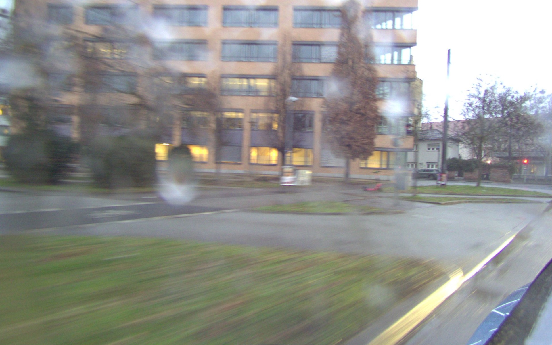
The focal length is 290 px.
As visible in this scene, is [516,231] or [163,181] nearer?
[516,231]

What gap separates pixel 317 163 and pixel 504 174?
30.9 m

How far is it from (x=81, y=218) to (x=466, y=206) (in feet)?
44.1

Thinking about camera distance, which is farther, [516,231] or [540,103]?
[540,103]

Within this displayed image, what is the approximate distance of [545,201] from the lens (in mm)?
14851

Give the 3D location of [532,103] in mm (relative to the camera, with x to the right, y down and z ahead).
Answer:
(18562, -4504, 20373)

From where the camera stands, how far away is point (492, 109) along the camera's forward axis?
62.6ft

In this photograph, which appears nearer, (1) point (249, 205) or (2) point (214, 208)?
(2) point (214, 208)

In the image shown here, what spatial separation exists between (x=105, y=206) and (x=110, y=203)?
0.32 meters

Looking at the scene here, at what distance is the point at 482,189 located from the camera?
19551 millimetres

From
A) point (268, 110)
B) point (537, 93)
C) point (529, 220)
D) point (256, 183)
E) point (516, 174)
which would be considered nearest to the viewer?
point (529, 220)

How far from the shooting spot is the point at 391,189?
17.2 metres

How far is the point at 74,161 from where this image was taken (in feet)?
40.8

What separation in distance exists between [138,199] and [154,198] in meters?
0.52

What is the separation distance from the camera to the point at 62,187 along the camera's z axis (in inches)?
424

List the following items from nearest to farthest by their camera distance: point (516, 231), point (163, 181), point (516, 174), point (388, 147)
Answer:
point (516, 231) → point (163, 181) → point (388, 147) → point (516, 174)

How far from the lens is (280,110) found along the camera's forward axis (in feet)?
60.4

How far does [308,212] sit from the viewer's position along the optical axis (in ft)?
27.7

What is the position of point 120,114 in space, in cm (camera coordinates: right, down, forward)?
(-709, -244, 1334)

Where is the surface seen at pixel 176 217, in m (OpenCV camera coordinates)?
(-2.41, 1.16, 7.19)

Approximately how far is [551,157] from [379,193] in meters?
38.3

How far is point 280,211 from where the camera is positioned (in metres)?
8.43

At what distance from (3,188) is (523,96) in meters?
28.1
